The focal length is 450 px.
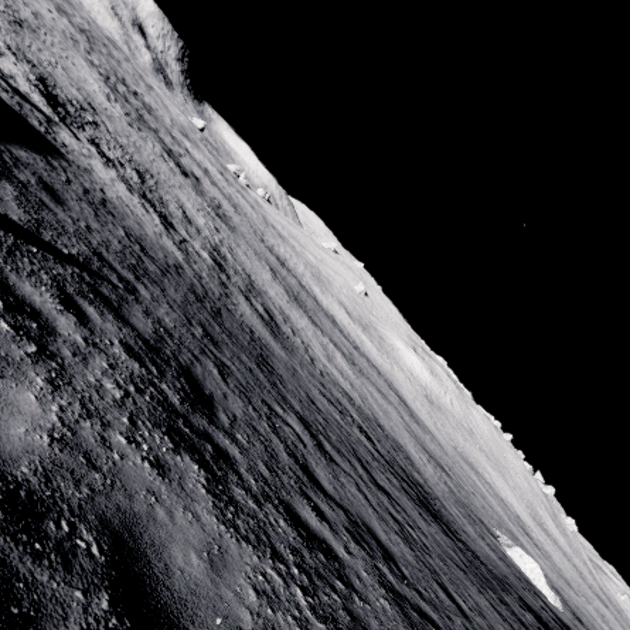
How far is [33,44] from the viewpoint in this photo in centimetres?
2905

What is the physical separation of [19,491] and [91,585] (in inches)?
25.8

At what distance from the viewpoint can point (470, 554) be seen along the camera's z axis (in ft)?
53.5

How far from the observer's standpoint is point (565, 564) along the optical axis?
6475 cm

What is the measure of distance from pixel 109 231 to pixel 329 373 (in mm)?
18162

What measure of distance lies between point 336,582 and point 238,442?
2.17 m

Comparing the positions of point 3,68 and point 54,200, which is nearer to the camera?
point 54,200

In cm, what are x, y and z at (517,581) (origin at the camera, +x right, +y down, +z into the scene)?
(1078, 1419, 2245)

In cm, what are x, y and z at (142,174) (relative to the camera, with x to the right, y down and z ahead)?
(-935, -763, 2653)

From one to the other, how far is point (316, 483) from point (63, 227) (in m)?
6.09

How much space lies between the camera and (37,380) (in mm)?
3688

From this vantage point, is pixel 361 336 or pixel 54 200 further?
pixel 361 336

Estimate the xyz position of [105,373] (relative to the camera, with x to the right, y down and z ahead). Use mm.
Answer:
(-2059, 596, 4735)

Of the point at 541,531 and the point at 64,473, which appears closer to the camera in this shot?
the point at 64,473

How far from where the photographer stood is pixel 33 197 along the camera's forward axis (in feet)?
27.3

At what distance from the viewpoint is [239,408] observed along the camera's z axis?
7.60m

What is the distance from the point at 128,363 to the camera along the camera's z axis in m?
5.42

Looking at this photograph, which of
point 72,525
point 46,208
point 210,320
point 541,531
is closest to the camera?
point 72,525

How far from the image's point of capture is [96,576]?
2.53m

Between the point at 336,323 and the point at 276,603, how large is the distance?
180 ft

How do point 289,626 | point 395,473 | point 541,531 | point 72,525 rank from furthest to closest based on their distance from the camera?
point 541,531 > point 395,473 > point 289,626 > point 72,525

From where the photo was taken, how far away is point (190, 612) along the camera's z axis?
9.23ft

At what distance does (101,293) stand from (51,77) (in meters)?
25.3
